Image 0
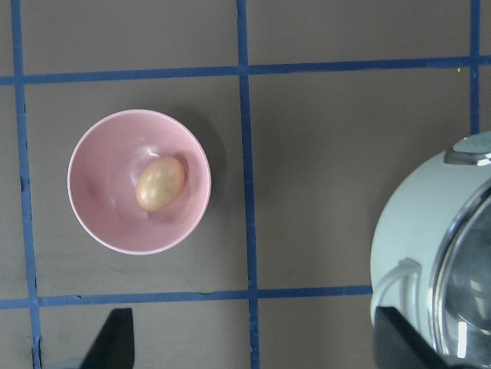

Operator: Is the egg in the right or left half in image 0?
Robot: left
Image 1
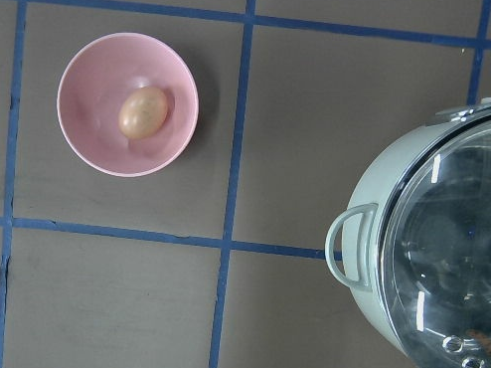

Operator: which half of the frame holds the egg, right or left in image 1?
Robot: left
